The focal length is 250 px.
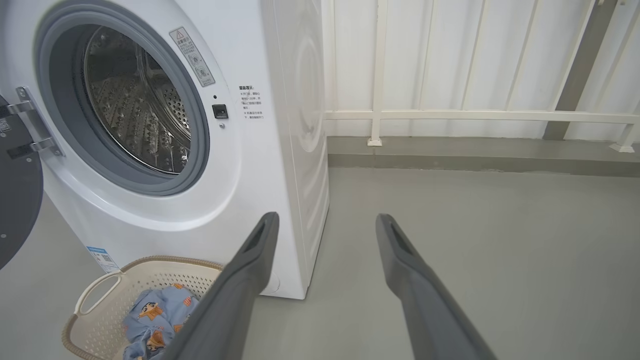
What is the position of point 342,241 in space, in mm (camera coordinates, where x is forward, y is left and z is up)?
(718, -69, -182)

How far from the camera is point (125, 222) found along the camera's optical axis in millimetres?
513

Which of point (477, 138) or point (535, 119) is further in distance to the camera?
point (477, 138)

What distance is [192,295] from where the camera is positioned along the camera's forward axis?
1.791 feet

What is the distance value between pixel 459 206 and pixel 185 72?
33.03 inches

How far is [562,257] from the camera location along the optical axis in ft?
1.957

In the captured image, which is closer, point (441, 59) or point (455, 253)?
point (455, 253)

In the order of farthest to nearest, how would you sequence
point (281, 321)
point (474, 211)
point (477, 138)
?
point (477, 138), point (474, 211), point (281, 321)

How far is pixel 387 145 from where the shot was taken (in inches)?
44.17

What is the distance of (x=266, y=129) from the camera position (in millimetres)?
354

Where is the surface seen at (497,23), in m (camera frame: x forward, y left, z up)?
(0.881, -0.663, 0.578)

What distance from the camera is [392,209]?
827mm

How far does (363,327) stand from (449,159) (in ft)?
2.550

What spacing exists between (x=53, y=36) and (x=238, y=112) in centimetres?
31.2

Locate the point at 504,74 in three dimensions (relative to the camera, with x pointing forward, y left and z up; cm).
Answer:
(96.0, -74.2, 41.8)

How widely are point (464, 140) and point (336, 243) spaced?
0.832 meters

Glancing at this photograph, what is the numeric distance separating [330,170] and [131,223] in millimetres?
746

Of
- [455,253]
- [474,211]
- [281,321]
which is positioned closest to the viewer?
[281,321]

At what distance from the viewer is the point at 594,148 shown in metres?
0.978

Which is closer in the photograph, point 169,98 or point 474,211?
point 169,98

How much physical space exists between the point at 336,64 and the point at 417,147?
1.649 ft

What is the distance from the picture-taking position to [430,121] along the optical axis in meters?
1.149

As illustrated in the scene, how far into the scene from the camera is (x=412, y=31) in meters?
0.937
